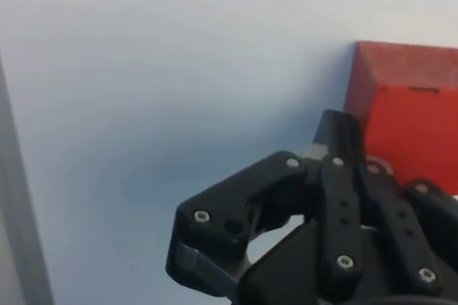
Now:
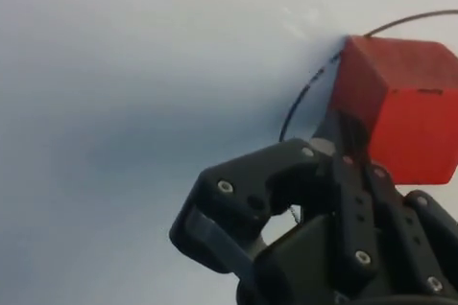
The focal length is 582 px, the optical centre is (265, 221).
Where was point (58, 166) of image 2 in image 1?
hidden
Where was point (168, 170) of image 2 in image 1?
hidden
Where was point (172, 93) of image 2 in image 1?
hidden
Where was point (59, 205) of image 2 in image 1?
hidden
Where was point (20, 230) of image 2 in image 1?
hidden
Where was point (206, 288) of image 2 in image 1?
out of view
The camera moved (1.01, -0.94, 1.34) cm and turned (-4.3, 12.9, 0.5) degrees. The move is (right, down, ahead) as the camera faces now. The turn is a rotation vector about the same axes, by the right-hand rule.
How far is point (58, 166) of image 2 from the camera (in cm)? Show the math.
Same point in image 1: hidden, so can't triangulate
Estimated depth ≈ 29.7 cm
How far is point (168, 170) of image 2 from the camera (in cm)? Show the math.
Same point in image 1: hidden, so can't triangulate
Estimated depth ≈ 31.2 cm
